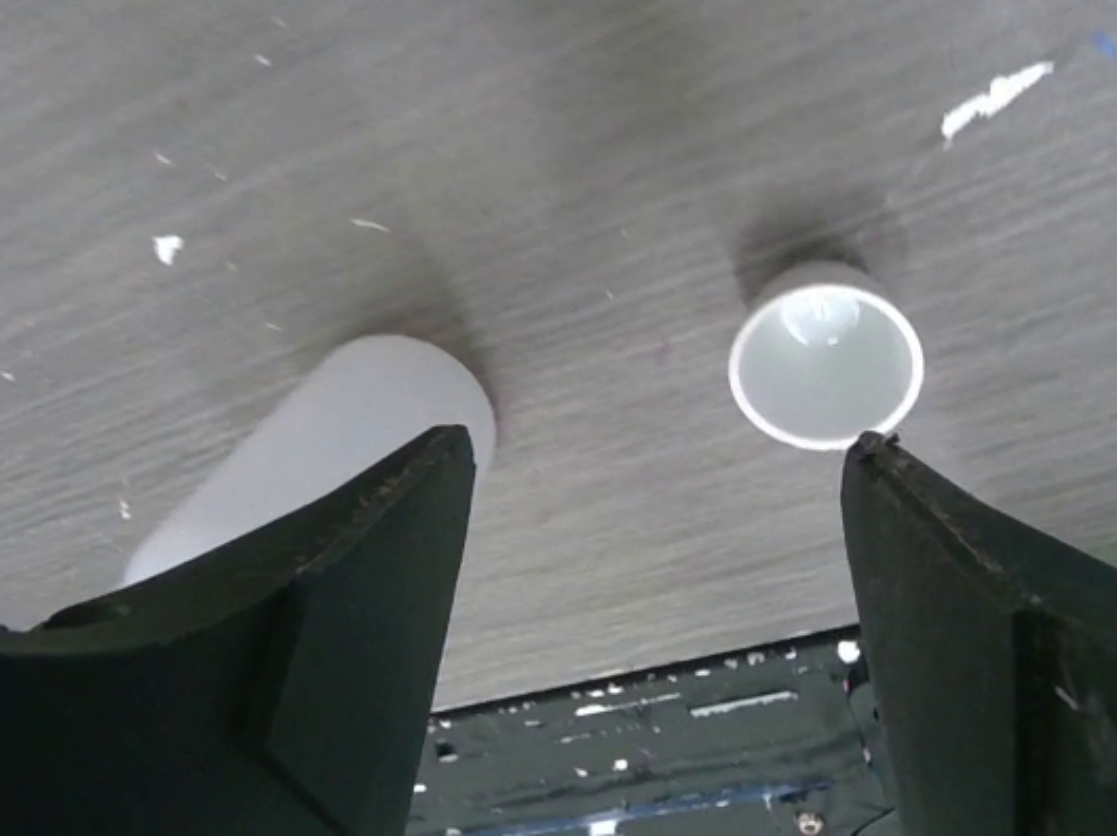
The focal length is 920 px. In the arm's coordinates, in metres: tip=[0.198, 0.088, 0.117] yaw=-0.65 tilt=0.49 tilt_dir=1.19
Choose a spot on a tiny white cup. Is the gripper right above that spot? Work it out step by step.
Tiny white cup: at (826, 351)
Going straight down, the gripper lands at: (713, 248)
Gap right in the picture ≈ 0.031 m
Gap up in the picture ≈ -0.014 m
Picture right, in the arm's axes = (cos(yaw), sin(yaw)) = (cos(-0.65), sin(-0.65)) = (0.796, -0.605)
Picture up, in the arm's axes = (-sin(yaw), cos(yaw)) = (0.605, 0.796)
Move = gap right × picture right + gap up × picture up = 0.031 × (0.796, -0.605) + (-0.014) × (0.605, 0.796) = (0.016, -0.030) m
New position = tip + move = (0.198, 0.088) + (0.016, -0.030) = (0.214, 0.058) m
Length of the move = √(0.016² + (-0.030)²) = 0.034 m
Lined up (within 0.02 m)? 0.034 ≥ 0.02, so no
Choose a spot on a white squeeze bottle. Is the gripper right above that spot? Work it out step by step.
White squeeze bottle: at (391, 387)
Going straight down, the gripper lands at: (713, 248)
Gap right in the picture ≈ -0.085 m
Gap up in the picture ≈ -0.034 m
Picture right, in the arm's axes = (cos(yaw), sin(yaw)) = (cos(-0.65), sin(-0.65)) = (0.796, -0.605)
Picture up, in the arm's axes = (-sin(yaw), cos(yaw)) = (0.605, 0.796)
Move = gap right × picture right + gap up × picture up = -0.085 × (0.796, -0.605) + (-0.034) × (0.605, 0.796) = (-0.088, 0.024) m
New position = tip + move = (0.198, 0.088) + (-0.088, 0.024) = (0.110, 0.112) m
Length of the move = √((-0.088)² + 0.024²) = 0.091 m
Lined up (within 0.02 m)? 0.091 ≥ 0.02, so no
